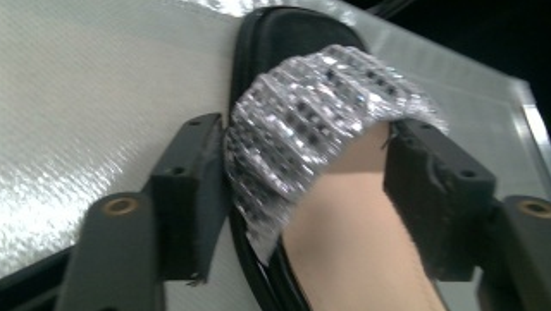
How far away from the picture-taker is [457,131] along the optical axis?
233 mm

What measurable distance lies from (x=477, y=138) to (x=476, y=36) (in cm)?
109.0

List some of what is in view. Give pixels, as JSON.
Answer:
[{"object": "sparkly strap", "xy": [314, 124]}]

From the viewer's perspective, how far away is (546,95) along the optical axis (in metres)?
1.040

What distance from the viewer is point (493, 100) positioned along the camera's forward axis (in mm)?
286

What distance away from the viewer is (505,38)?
1.095 m

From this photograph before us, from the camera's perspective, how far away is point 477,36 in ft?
3.771

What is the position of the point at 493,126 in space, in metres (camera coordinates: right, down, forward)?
(0.164, -0.022, 0.276)

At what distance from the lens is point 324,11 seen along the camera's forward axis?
6.63 inches

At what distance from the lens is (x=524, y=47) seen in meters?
1.065

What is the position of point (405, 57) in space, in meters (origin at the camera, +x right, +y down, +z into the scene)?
(0.074, -0.056, 0.211)

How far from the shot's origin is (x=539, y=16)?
3.357 ft
